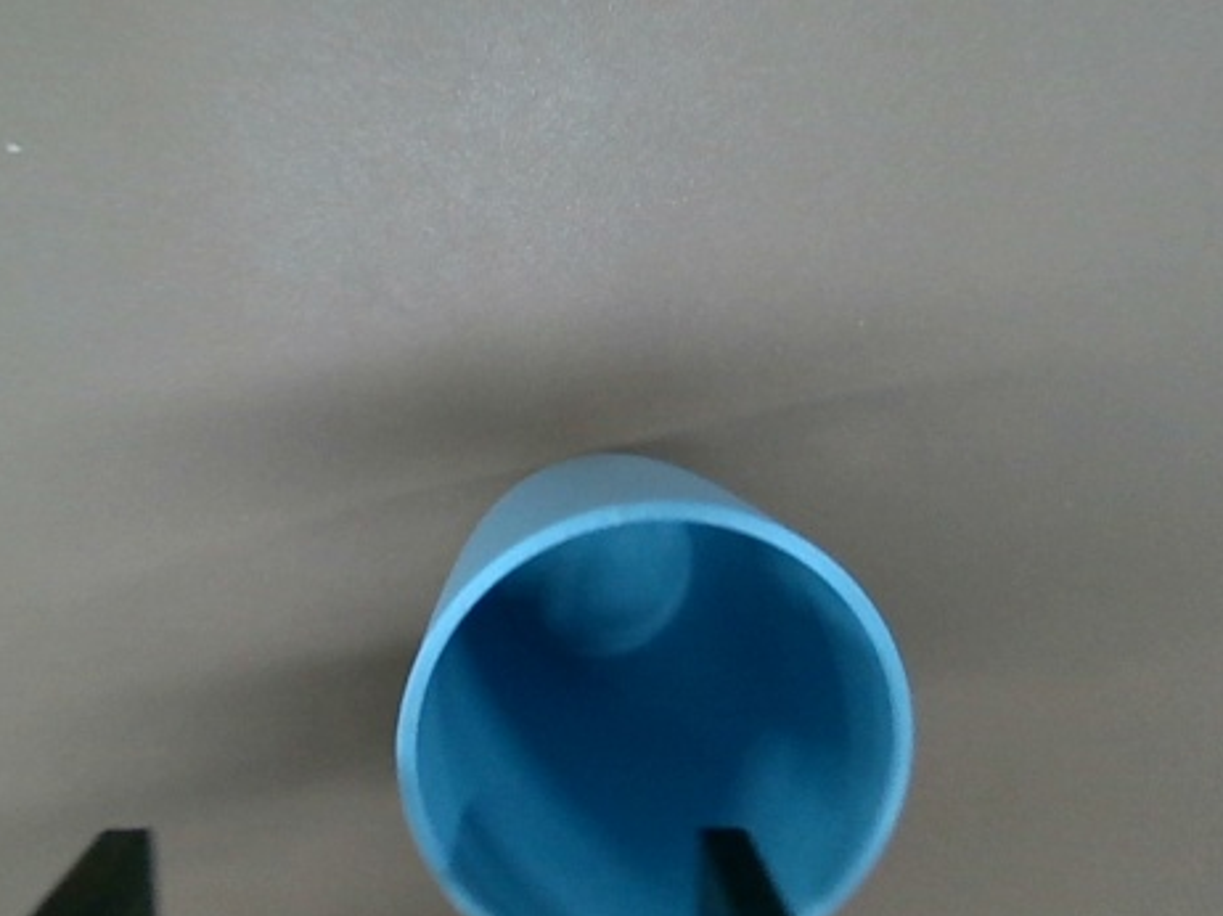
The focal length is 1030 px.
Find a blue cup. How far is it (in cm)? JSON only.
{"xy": [649, 665], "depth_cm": 25.4}
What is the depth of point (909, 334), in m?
0.24
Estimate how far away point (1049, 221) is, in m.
0.24
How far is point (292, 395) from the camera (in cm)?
24.9
